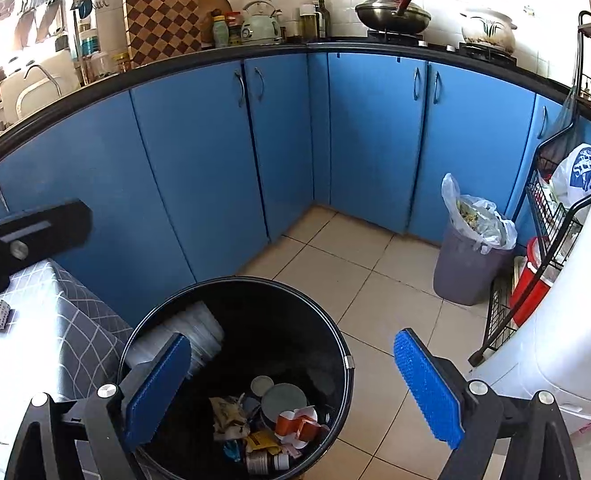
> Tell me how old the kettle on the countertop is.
I can't tell the kettle's age from the photo.
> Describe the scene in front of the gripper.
The view shows a kitchen with blue cabinets under a dark countertop and a beige tiled floor. A large round black bin with assorted waste in it is in front of the gripper, and a smaller lined bin stands near a black wire rack on the right. Pots sit on the stove at the back, and a table with a checked cloth is on the left.
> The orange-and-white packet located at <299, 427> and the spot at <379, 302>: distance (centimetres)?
65.7
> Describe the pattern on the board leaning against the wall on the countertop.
It has a checkered pattern of light and dark brown squares.
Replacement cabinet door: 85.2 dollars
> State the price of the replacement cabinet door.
The replacement cabinet door costs 85.2 dollars.
